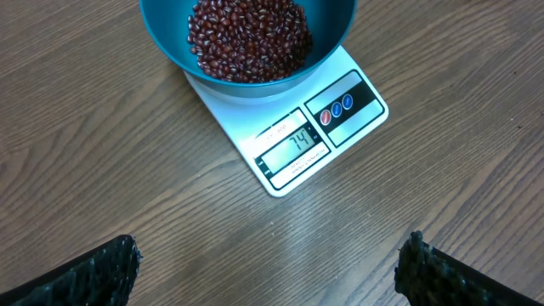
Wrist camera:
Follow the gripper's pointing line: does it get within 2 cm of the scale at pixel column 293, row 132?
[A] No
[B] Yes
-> A
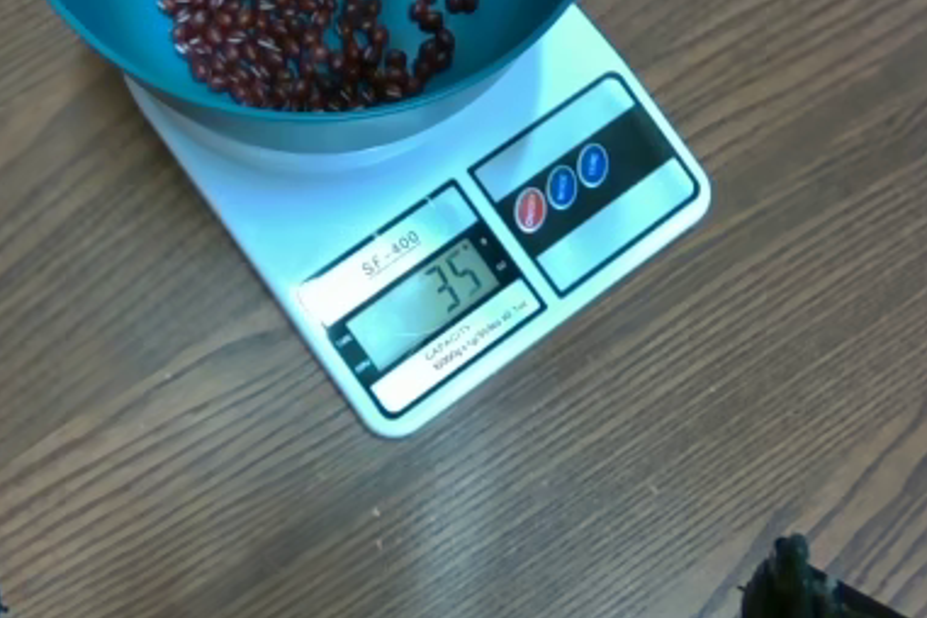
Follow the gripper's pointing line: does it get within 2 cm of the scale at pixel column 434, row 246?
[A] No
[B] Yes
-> A
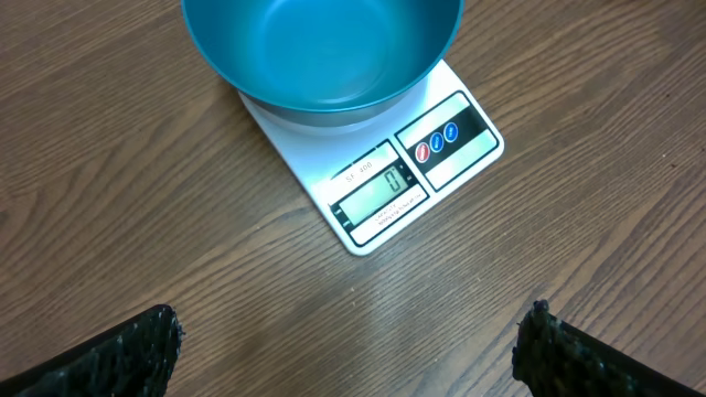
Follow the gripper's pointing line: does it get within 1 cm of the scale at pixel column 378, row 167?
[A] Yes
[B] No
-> B
